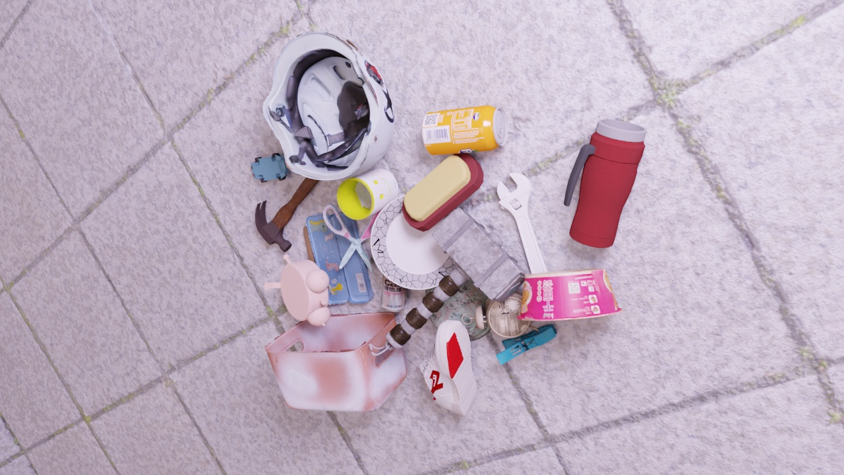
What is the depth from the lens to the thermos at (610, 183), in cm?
99.4
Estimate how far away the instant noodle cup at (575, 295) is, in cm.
104.5
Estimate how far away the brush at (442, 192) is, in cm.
112.3
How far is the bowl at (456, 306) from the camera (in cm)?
121.9
